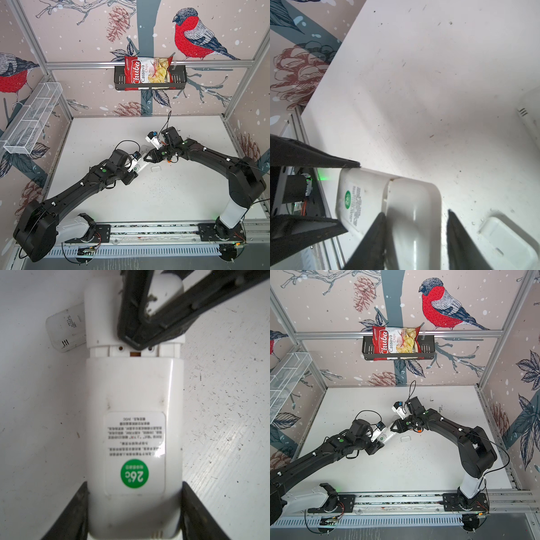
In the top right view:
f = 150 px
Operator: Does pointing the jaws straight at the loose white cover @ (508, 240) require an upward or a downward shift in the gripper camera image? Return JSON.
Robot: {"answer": "down"}
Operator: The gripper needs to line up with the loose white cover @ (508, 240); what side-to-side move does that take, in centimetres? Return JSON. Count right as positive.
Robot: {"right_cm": 10.4}
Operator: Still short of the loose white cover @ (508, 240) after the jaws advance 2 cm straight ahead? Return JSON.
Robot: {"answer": true}
